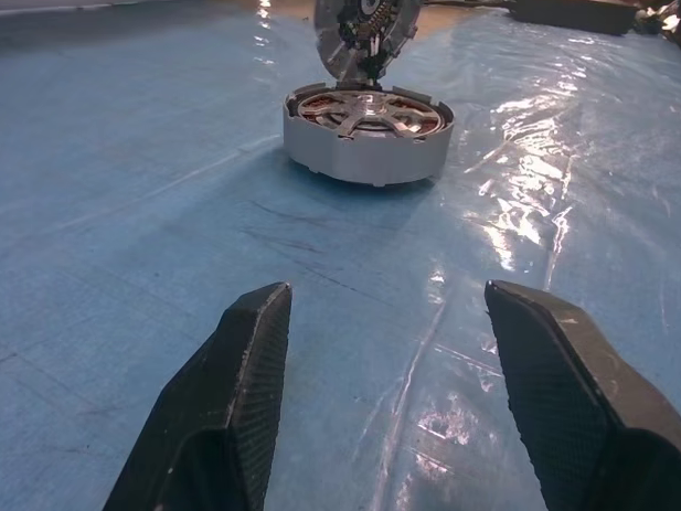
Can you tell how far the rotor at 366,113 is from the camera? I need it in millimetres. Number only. 222
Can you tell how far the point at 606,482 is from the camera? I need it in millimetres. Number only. 63
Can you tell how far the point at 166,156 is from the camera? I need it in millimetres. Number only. 238
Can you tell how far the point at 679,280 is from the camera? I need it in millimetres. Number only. 182
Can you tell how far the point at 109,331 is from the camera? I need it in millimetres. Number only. 138
